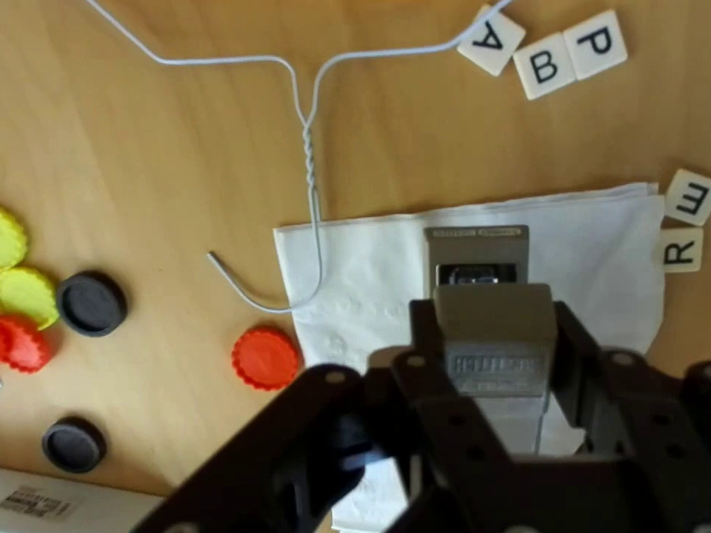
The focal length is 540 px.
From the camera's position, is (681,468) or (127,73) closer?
(681,468)

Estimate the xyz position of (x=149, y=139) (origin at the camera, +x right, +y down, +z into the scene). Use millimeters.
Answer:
(-89, -55, 245)

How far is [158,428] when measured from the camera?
29.6 centimetres

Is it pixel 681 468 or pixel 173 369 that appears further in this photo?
pixel 173 369

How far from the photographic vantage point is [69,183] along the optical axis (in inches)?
10.20

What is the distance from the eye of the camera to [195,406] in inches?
11.30

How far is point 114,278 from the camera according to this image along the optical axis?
10.67 inches

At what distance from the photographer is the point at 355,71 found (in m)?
0.218

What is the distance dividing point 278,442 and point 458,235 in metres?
0.103

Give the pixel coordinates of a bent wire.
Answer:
[309, 155]

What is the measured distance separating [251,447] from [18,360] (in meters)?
0.246

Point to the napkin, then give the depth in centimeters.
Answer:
(358, 288), 24.5 centimeters

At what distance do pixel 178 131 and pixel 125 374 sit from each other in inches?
5.15

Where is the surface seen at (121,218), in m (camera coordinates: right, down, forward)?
(-0.108, -0.022, 0.260)

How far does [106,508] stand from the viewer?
302 mm

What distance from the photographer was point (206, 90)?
0.763ft

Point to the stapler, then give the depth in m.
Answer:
(478, 244), 0.177 m

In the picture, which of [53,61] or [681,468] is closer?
[681,468]

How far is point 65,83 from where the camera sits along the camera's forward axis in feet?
0.800

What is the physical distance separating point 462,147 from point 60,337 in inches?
8.76
